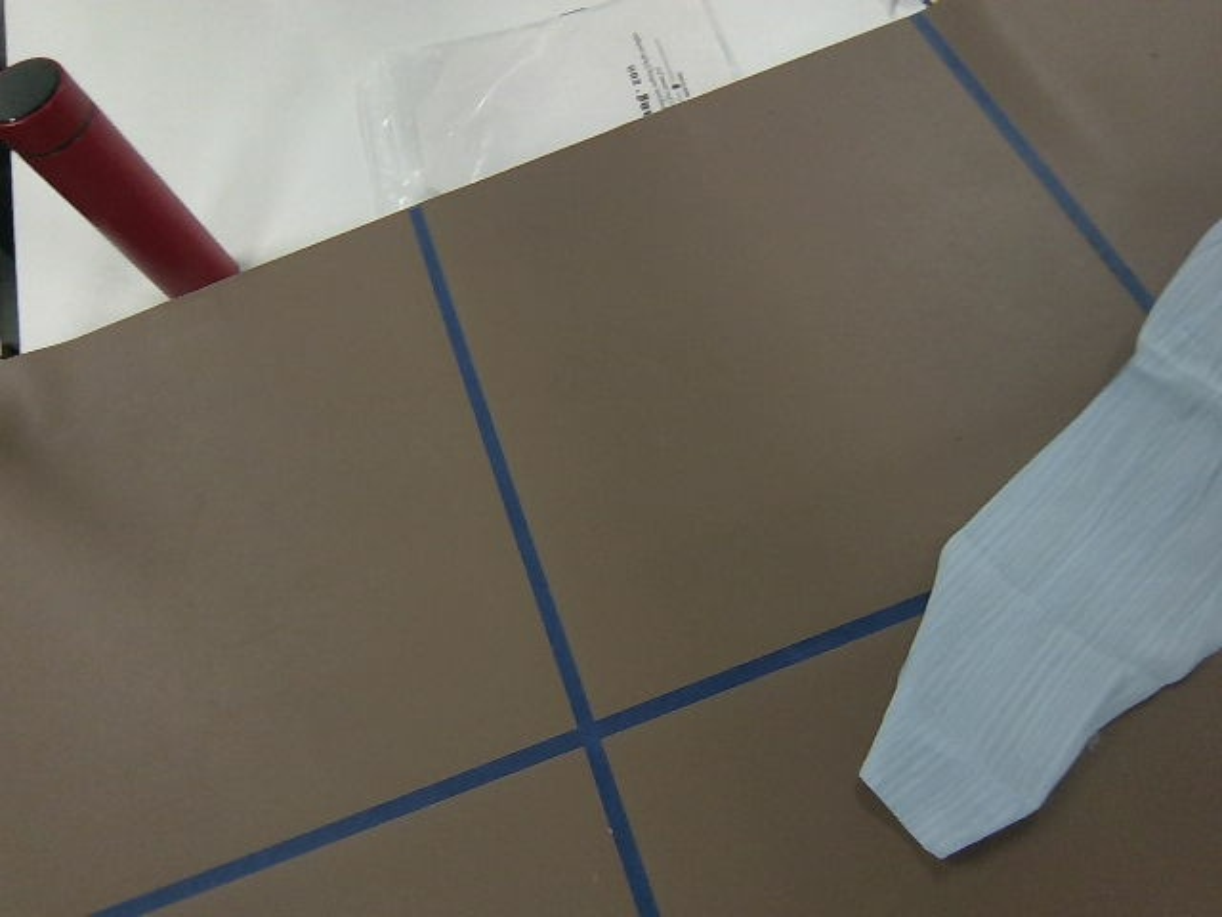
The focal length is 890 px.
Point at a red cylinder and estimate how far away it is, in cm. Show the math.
Location: (113, 180)
Edges: (76, 211), (138, 154)
Size in the image = sqrt((138 - 76)^2 + (211 - 154)^2) = 84 px
Physical size ≈ 5.5 cm
Distance = focal length * physical size / size in the image = 890 * 5.5 / 84 = 58.3 cm
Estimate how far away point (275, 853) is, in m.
0.482
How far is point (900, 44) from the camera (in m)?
0.637
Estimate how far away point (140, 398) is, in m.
0.626
